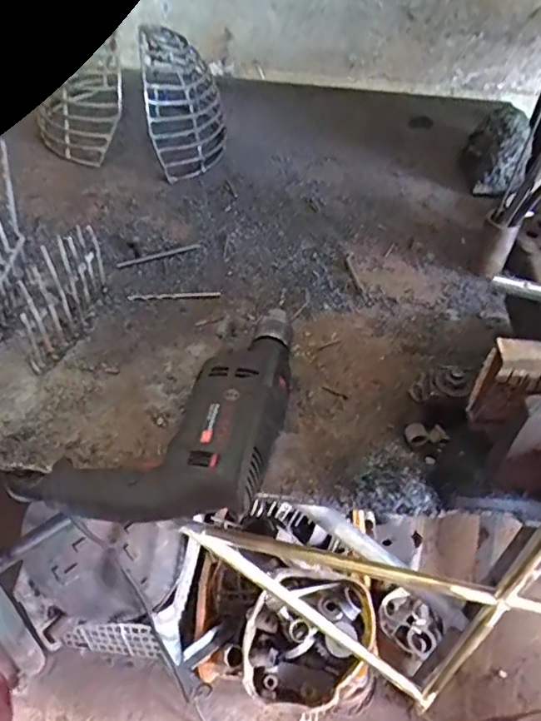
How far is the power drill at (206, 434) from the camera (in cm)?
55.1
